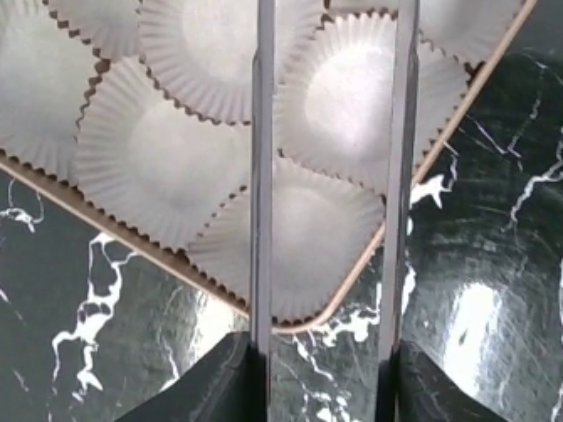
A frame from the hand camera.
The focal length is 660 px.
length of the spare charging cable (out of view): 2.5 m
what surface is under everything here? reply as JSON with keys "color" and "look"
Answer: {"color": "black or dark green with white veins", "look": "glossy, marble-like"}
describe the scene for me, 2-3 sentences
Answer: A shallow box with a light brown rim holds several white fluted paper liners, and the ones in view look empty. It sits on a dark, shiny, white-veined surface. Two parallel metal gripper fingers with black mounts reach in from the bottom of the frame, over the box.
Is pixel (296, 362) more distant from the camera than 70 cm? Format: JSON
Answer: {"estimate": false}
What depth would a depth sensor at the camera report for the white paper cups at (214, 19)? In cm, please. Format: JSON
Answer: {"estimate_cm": 27.0}
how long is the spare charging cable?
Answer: The spare charging cable is 2.5 m long.
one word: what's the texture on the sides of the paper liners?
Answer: Pleated
